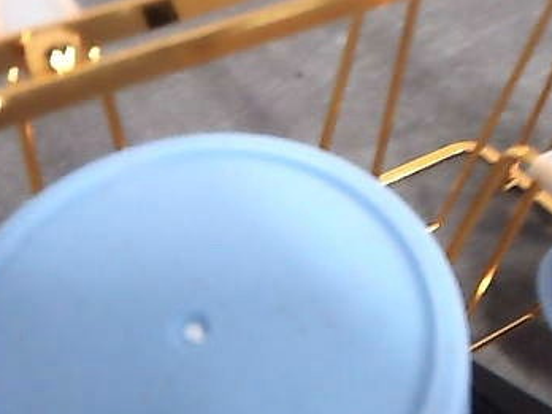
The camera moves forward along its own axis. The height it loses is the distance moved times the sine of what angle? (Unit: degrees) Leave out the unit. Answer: 50
